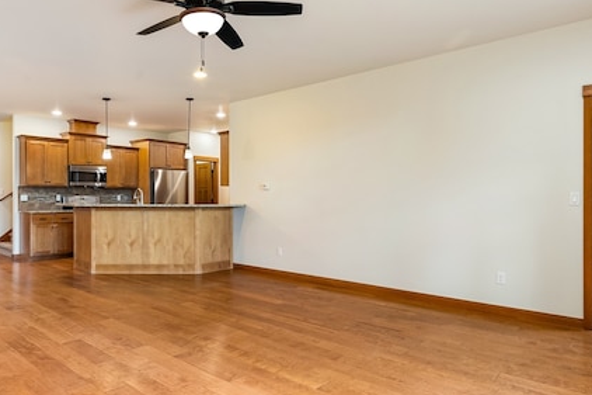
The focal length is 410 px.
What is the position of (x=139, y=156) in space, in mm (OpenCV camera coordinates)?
(-3550, -920, 8741)

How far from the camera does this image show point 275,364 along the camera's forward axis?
2862 millimetres

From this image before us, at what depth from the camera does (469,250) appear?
179 inches

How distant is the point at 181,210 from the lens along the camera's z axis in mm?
5910

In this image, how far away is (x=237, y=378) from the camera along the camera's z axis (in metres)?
2.61

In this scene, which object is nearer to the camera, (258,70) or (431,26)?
(431,26)

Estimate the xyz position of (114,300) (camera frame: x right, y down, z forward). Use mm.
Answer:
(-2040, 1144, 4332)

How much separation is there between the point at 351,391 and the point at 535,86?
335cm

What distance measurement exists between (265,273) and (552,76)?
414 cm

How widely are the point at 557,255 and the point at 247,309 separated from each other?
116 inches

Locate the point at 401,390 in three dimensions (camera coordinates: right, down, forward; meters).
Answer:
(0.62, 1.16, 2.61)

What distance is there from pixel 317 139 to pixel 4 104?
17.0 feet

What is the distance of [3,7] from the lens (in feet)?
9.63

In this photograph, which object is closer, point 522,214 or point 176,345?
point 176,345

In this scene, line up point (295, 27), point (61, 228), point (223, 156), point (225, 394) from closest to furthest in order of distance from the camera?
1. point (225, 394)
2. point (295, 27)
3. point (61, 228)
4. point (223, 156)

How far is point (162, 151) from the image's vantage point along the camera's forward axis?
8.85 m

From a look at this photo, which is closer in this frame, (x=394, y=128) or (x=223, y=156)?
(x=394, y=128)

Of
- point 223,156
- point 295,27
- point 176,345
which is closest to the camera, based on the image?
point 176,345

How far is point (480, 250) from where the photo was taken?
176 inches

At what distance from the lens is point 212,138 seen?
10080 mm

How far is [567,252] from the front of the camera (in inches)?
161

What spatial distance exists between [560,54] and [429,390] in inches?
129

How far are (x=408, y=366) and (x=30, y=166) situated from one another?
724 centimetres
